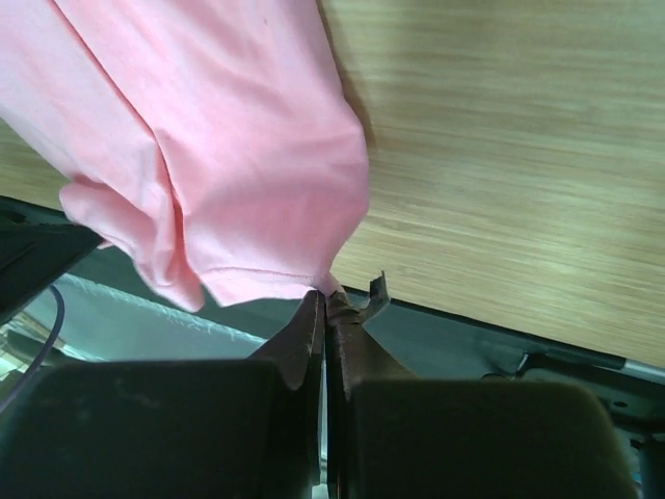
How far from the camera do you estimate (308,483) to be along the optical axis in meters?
0.079

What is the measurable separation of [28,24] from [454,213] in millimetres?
202

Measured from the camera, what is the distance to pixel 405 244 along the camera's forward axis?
0.663 ft

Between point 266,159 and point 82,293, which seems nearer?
point 266,159

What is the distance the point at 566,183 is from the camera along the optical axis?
0.473ft

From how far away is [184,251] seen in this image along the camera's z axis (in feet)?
0.768

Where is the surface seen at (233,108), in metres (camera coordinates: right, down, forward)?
(-0.040, -0.056, 0.162)

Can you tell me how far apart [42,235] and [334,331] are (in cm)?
23.7

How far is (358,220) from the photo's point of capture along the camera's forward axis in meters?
0.174

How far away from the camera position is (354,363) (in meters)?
0.082

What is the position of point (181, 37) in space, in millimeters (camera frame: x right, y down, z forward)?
(-56, -77, 147)

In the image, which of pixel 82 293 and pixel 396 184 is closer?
pixel 396 184

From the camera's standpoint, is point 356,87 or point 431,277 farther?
point 431,277

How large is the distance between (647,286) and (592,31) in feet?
0.369

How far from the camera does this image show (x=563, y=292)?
18.7 cm

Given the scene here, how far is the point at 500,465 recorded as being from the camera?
2.9cm

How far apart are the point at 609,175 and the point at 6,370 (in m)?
1.516

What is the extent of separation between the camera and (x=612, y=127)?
124 millimetres

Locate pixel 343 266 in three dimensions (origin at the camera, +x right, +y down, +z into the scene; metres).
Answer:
(0.005, 0.010, 0.237)

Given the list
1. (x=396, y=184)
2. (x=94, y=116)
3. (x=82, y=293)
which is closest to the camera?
(x=396, y=184)

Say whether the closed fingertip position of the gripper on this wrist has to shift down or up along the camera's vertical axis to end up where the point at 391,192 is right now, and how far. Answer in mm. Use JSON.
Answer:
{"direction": "up", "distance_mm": 43}

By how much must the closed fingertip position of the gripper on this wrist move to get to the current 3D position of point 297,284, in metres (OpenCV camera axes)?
(-0.013, -0.002, 0.031)

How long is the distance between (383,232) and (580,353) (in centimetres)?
13.0

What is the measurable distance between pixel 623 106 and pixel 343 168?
93 mm

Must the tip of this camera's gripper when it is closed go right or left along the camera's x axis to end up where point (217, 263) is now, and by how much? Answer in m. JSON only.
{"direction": "left", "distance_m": 0.055}

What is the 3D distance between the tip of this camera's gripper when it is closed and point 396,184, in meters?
0.059

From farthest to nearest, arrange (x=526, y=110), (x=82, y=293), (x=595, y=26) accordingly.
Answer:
(x=82, y=293) > (x=526, y=110) > (x=595, y=26)
